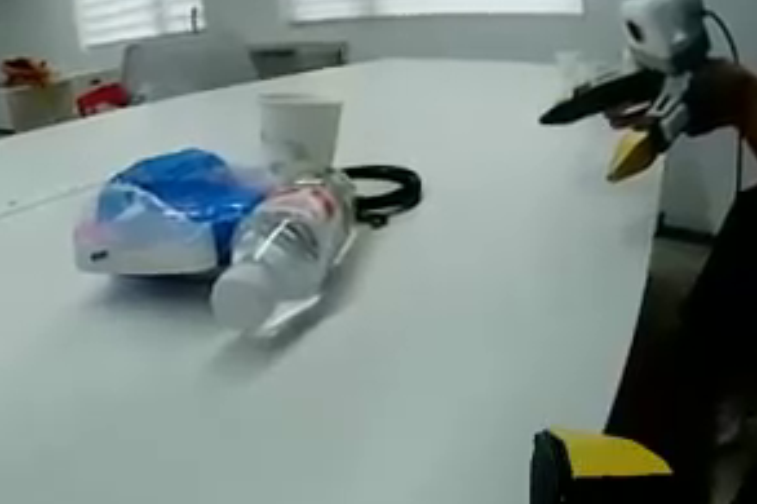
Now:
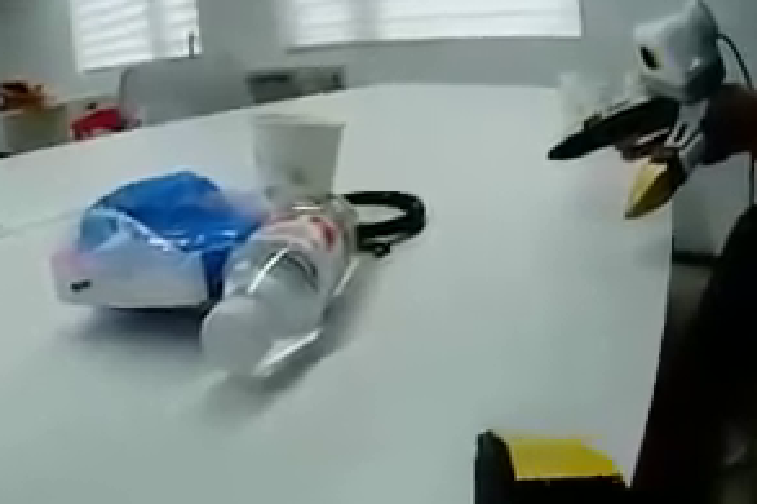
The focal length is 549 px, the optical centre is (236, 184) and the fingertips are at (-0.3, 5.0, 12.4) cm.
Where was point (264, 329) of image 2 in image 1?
[269, 294]
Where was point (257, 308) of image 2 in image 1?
[262, 275]
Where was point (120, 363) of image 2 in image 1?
[134, 329]
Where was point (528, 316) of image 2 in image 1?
[516, 285]
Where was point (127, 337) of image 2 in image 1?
[142, 303]
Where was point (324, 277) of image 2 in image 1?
[324, 247]
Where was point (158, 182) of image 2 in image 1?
[168, 158]
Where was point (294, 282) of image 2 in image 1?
[296, 251]
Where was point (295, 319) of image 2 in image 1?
[297, 285]
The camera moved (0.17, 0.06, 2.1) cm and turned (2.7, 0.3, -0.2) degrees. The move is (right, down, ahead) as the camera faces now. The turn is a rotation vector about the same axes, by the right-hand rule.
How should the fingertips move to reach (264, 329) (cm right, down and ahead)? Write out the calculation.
In image 1: (269, 294)
Lens distortion: small
Without the rotation = (269, 294) rotated by (-2.7, -0.3, 0.2) degrees = (266, 321)
Disparity in y = 321 - 329 = -8 px, too small to triangulate
Depth by eye: about 25.6 cm
Right of the camera = (x - centre x) * depth / focal length = (264 - 236) * 25.6 / 549 = 1.3 cm
Down from the camera = (y - centre y) * depth / focal length = (329 - 184) * 25.6 / 549 = 6.8 cm
Offset = (right, down, depth) - fingertips = (1.3, 6.8, 25.6) - (-0.3, 5.0, 12.4) = (1.6, 1.8, 13.2) cm
If I closed now, would that point be between the fingertips? no
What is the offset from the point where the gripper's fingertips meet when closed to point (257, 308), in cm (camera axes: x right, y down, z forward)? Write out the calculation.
In image 1: (262, 275)
Lens distortion: small
Without the rotation = (262, 275) rotated by (-2.7, -0.3, 0.2) degrees = (259, 302)
Disparity in y = 302 - 308 = -6 px, too small to triangulate
Depth by eye: about 25.6 cm
Right of the camera = (x - centre x) * depth / focal length = (257 - 236) * 25.6 / 549 = 1.0 cm
Down from the camera = (y - centre y) * depth / focal length = (308 - 184) * 25.6 / 549 = 5.8 cm
Offset = (right, down, depth) - fingertips = (1.0, 5.8, 25.6) - (-0.3, 5.0, 12.4) = (1.3, 0.8, 13.2) cm
If I closed now, would that point be between the fingertips? no
